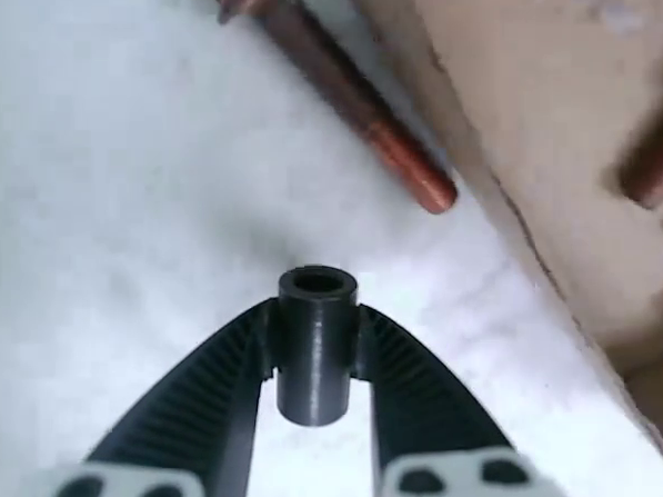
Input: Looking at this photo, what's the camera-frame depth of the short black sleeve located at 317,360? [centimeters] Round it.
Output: 12 centimeters
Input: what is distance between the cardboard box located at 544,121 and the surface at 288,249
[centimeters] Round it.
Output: 7 centimeters
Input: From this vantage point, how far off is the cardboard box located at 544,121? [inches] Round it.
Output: 5 inches
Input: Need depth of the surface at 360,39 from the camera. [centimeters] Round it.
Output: 11 centimeters
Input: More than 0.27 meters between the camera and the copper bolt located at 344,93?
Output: No
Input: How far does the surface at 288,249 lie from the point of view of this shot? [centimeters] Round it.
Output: 13 centimeters
